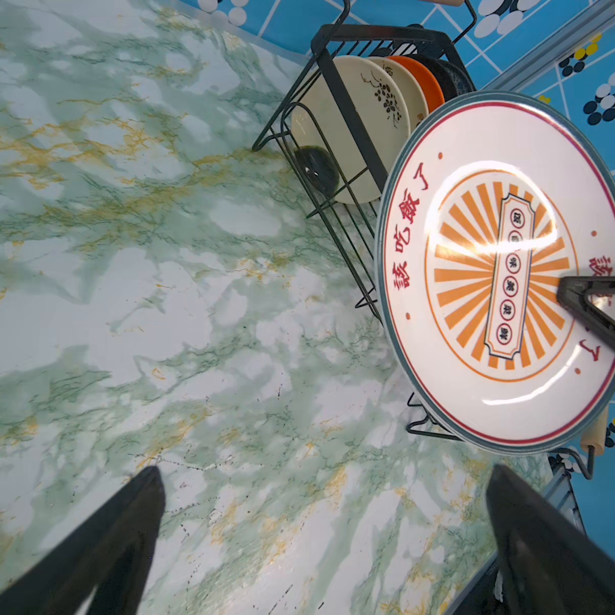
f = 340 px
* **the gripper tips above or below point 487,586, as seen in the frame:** above
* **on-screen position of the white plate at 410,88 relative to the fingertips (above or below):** above
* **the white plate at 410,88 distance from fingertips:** 16.4 inches
